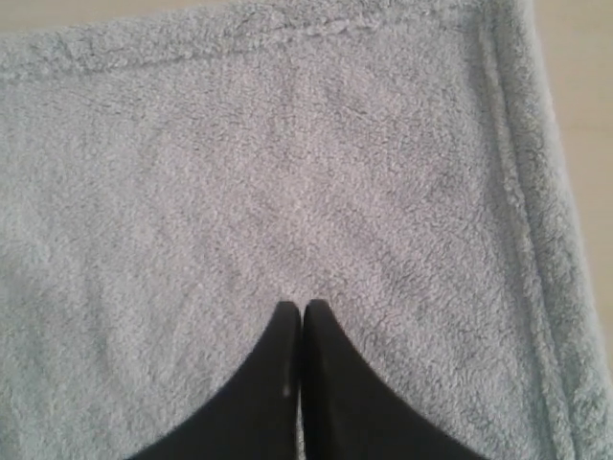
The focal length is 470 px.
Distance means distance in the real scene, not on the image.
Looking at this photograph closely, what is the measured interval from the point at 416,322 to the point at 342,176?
66mm

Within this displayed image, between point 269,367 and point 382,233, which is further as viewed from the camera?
point 382,233

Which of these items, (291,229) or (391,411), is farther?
(291,229)

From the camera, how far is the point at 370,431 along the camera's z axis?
64 millimetres

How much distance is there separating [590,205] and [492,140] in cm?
4.4

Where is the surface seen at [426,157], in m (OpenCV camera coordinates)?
(0.051, -0.022, 0.197)

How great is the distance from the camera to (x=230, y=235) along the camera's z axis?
0.20 metres

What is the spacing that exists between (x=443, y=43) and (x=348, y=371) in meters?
0.16

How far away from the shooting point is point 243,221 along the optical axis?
7.92 inches

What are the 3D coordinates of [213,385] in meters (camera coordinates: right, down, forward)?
(-0.037, 0.071, 0.192)

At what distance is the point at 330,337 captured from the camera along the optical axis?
96mm

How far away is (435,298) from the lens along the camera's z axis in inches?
7.42

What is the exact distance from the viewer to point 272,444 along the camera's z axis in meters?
0.06

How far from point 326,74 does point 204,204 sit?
7.7 centimetres

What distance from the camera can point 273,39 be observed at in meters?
0.21

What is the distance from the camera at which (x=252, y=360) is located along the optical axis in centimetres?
8.5

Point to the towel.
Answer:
(288, 144)
